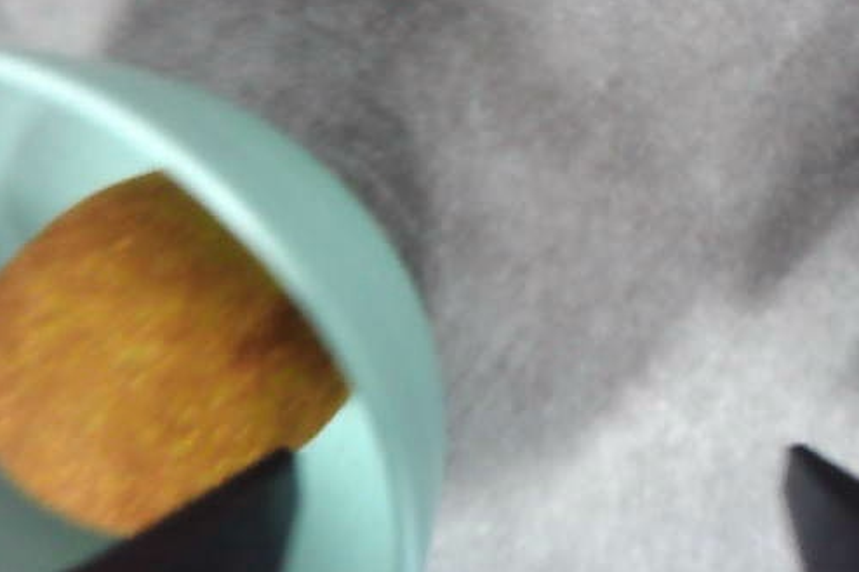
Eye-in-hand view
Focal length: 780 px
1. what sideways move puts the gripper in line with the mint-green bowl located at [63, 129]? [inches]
left by 3.4
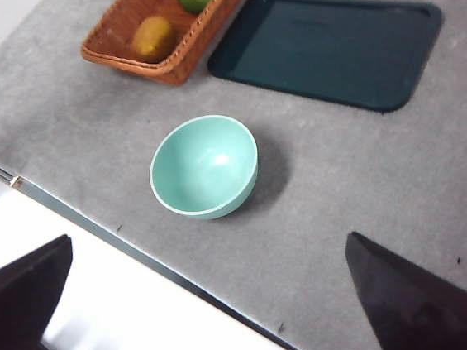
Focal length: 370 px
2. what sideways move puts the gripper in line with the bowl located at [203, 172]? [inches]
left by 0.3
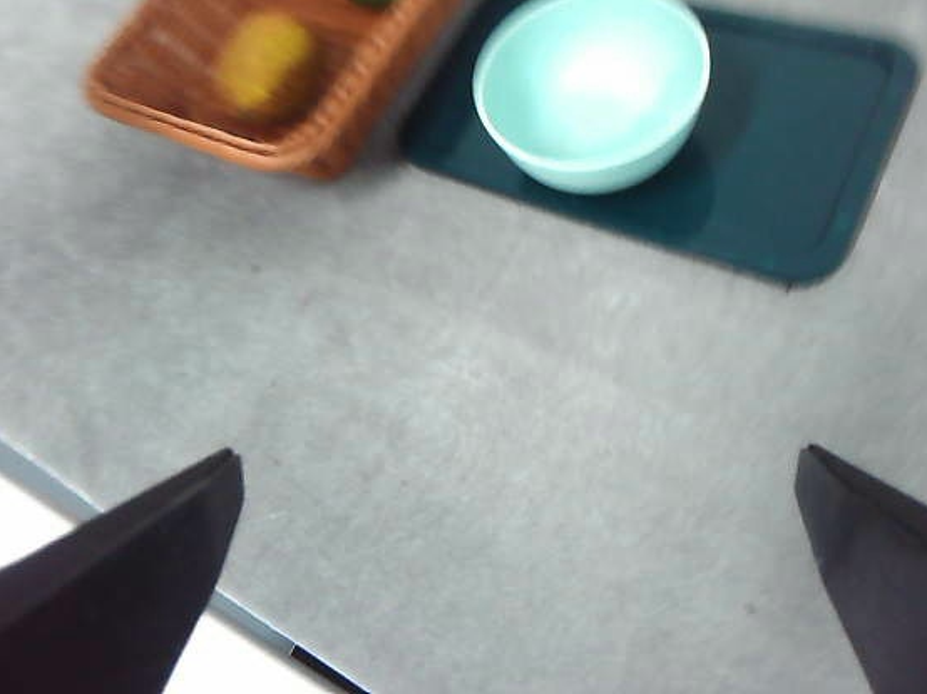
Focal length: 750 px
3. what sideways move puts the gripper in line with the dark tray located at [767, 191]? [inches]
right by 5.1
